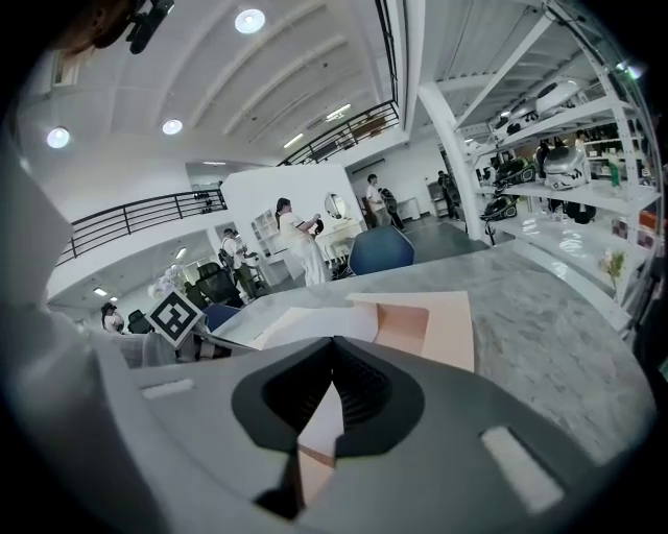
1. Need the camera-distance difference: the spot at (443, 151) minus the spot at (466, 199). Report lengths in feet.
It's 7.1 ft deeper.
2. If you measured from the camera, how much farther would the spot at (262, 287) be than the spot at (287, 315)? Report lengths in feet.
Roughly 12.3 ft.
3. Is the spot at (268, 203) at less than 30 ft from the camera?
Yes.
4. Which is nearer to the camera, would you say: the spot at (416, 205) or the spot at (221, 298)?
The spot at (221, 298) is closer to the camera.
